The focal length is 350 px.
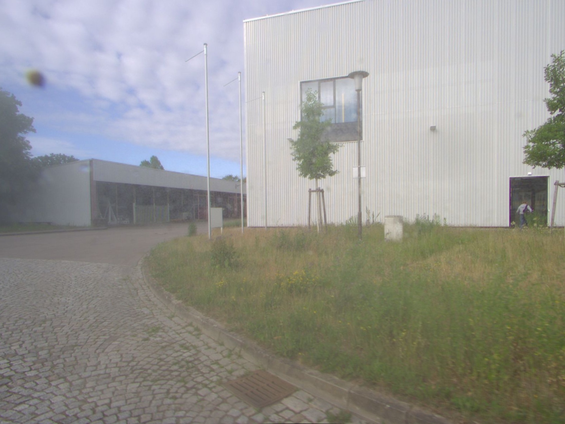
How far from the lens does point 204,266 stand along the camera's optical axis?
8601 mm

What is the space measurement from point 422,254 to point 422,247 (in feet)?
1.11

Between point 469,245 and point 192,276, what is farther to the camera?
point 469,245

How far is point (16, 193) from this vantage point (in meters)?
33.2

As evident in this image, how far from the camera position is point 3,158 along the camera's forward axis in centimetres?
2436

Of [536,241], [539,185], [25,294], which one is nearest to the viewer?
[25,294]

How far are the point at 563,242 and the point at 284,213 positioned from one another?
56.9 ft

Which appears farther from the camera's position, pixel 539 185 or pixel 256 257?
pixel 539 185

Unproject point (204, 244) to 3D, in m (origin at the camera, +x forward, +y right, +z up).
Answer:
(12.87, -2.86, -1.15)

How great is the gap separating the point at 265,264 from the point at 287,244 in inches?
81.9

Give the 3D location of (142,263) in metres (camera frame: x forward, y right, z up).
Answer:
(10.21, -4.04, -1.44)

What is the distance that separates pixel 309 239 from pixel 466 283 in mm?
5742

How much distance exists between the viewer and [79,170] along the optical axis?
30893mm

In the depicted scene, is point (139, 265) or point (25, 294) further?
point (139, 265)

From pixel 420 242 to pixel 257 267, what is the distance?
5.30m

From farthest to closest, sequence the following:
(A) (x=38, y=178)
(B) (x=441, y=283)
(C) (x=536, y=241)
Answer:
1. (A) (x=38, y=178)
2. (C) (x=536, y=241)
3. (B) (x=441, y=283)

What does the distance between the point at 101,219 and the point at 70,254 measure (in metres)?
19.5

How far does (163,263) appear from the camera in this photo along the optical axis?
922 centimetres

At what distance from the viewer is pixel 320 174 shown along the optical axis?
14.4 meters

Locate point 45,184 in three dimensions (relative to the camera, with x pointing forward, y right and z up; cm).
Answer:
(3225, -2127, 236)

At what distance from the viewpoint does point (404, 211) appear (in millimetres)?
21963

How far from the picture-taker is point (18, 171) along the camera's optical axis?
2962 cm

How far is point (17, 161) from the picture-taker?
29756mm
